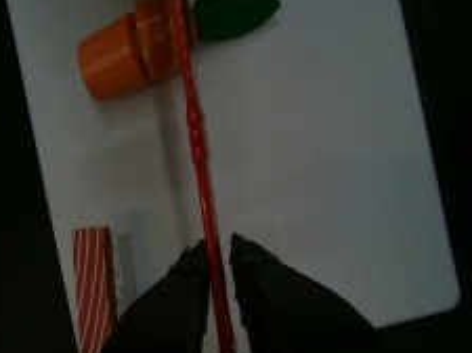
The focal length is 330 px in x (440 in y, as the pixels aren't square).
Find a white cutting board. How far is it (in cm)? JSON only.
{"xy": [322, 156], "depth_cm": 21.7}
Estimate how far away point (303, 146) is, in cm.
21.9
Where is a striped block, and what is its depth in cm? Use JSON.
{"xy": [93, 246], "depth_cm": 21.8}
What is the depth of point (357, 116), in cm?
21.3
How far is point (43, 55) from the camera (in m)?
0.25
